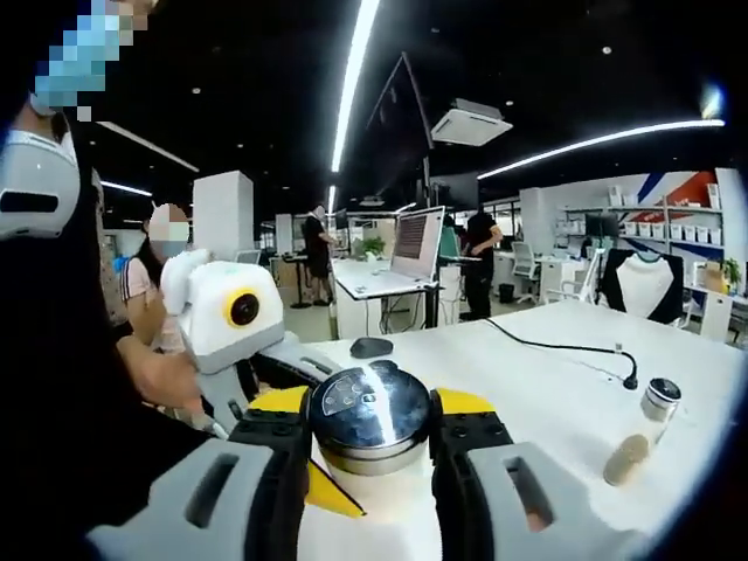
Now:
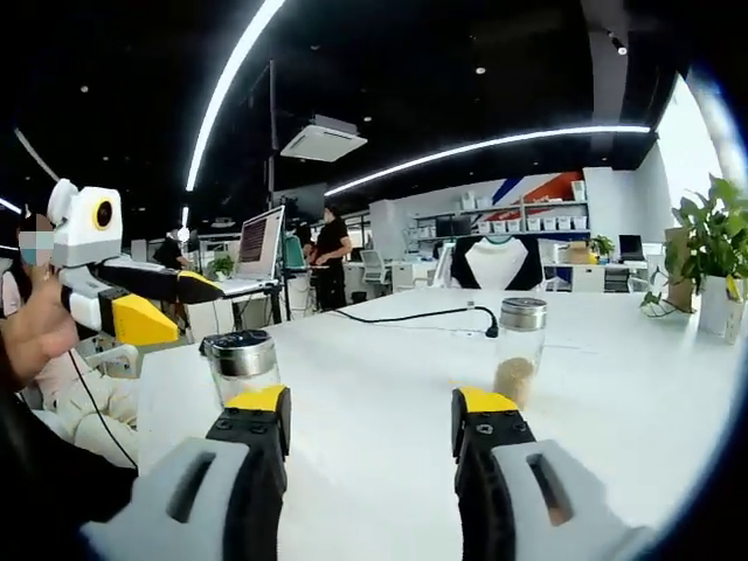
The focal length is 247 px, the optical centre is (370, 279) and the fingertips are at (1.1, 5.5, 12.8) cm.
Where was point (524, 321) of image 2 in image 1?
[659, 414]
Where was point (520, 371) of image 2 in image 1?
[637, 454]
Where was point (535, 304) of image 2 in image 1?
[672, 396]
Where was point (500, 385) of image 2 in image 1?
[618, 462]
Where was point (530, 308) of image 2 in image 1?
[667, 402]
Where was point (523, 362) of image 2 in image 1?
[642, 443]
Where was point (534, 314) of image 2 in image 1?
[669, 409]
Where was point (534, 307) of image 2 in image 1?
[671, 401]
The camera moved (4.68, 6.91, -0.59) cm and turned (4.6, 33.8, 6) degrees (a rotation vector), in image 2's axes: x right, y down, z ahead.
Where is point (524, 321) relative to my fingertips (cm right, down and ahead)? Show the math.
Same point in image 1: (659, 414)
Lens distortion: too large to triangulate
Estimated depth ~ 21.0 cm
Right of the camera ~ 15.4 cm
Down from the camera ~ 4.2 cm
Offset = (right, down, depth) - fingertips = (15.4, 4.2, 21.0) - (1.1, 5.5, 12.8) = (14.3, -1.3, 8.2) cm
Would closing now pinch that exact spot? no
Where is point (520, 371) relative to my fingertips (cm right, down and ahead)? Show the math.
Same point in image 1: (637, 454)
Lens distortion: too large to triangulate
Estimated depth ~ 21.4 cm
Right of the camera ~ 15.9 cm
Down from the camera ~ 9.7 cm
Offset = (right, down, depth) - fingertips = (15.9, 9.7, 21.4) - (1.1, 5.5, 12.8) = (14.8, 4.2, 8.6) cm
Would closing now pinch that exact spot? no
